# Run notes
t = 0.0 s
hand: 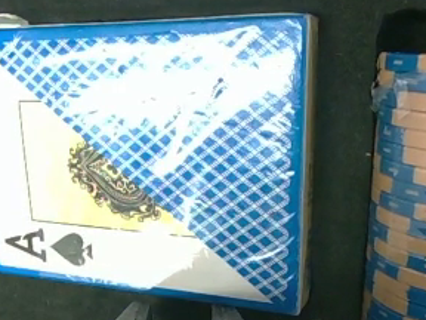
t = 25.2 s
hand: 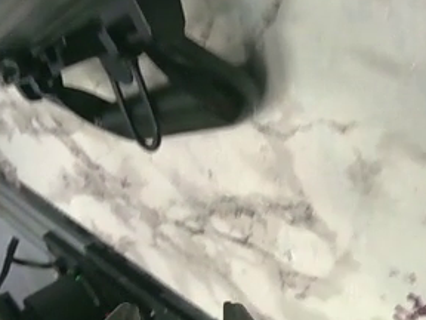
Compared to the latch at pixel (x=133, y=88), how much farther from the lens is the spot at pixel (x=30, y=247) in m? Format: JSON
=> {"value_m": 0.426}
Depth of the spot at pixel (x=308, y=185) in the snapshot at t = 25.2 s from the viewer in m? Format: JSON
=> {"value_m": 0.231}
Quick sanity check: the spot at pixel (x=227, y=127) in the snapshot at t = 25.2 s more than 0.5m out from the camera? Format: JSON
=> {"value": false}
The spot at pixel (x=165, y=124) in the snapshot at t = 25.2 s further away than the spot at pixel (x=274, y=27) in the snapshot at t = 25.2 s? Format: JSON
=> {"value": true}
